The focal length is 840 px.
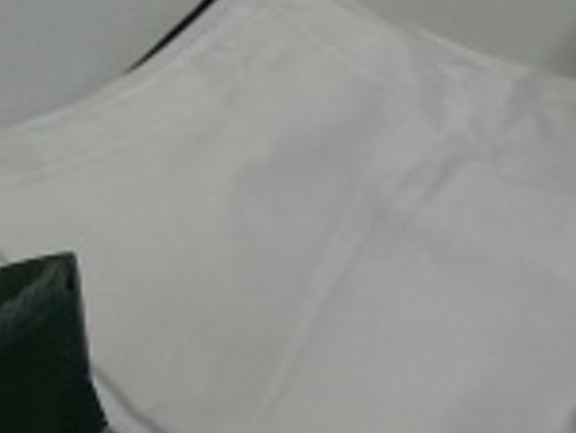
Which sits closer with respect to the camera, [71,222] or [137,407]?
[137,407]

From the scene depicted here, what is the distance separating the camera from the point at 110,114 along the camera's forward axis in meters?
0.292

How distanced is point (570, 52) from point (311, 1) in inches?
4.51

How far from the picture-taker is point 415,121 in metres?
0.288

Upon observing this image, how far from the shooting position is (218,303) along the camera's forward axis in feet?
0.785

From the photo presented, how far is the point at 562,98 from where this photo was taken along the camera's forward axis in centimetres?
30.8

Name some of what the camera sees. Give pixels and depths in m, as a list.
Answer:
- garment [415, 288]: 0.250 m

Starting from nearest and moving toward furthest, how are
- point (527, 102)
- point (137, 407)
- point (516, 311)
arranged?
point (137, 407), point (516, 311), point (527, 102)

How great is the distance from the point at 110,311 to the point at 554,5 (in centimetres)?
24.5

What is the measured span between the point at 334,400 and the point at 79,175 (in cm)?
11.0

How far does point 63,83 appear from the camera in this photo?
311 mm

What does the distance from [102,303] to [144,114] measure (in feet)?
0.261

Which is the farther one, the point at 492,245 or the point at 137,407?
the point at 492,245

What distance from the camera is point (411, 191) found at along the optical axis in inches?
10.55

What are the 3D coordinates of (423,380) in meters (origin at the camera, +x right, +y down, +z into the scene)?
(0.038, 0.046, 0.230)

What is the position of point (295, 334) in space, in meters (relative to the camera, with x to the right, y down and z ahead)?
(0.003, 0.033, 0.233)

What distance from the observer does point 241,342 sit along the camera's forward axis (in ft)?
0.755

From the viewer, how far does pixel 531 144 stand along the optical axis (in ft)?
0.955
